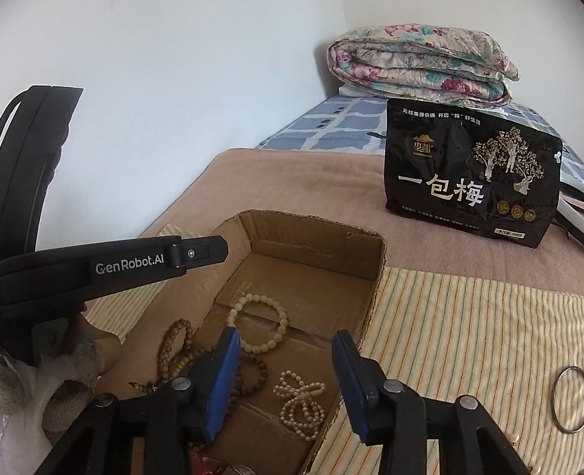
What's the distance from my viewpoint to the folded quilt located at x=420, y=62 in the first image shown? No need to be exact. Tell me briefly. Looks like 0.73 m.
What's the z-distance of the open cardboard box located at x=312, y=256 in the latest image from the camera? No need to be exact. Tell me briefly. About 0.28 m.
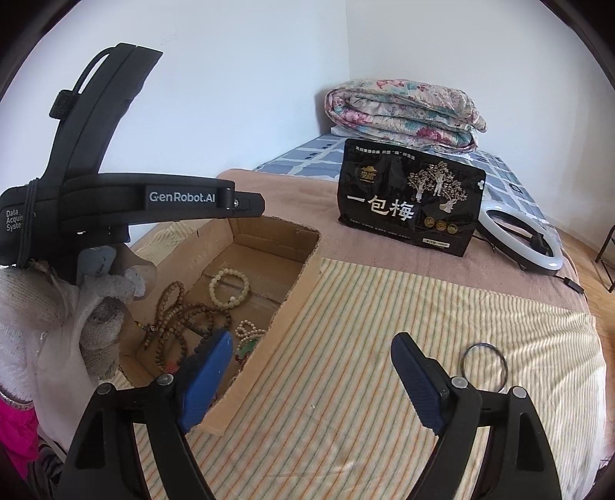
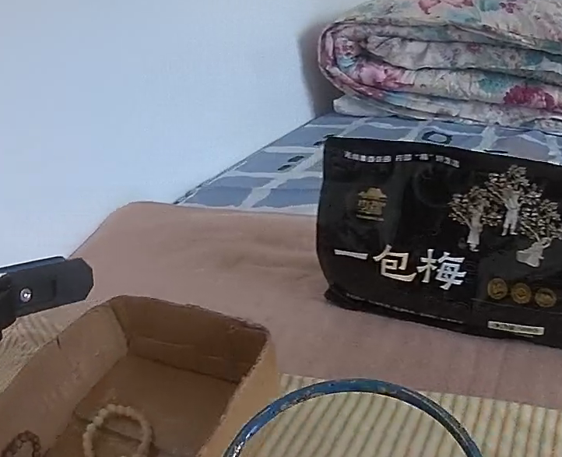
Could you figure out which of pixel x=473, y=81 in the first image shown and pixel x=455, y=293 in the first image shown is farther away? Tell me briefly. That's pixel x=473, y=81 in the first image shown.
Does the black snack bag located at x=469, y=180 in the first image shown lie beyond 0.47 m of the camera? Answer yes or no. No.
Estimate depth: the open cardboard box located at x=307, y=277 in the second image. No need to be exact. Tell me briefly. The depth is 0.26 m.
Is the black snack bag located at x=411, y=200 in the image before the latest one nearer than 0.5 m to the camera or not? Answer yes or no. Yes.
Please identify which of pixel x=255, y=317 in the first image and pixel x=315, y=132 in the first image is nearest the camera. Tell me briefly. Pixel x=255, y=317 in the first image.
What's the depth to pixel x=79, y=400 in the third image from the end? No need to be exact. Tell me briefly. Roughly 0.08 m.
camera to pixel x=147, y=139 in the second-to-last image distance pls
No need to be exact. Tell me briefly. It's roughly 0.36 m from the lens.
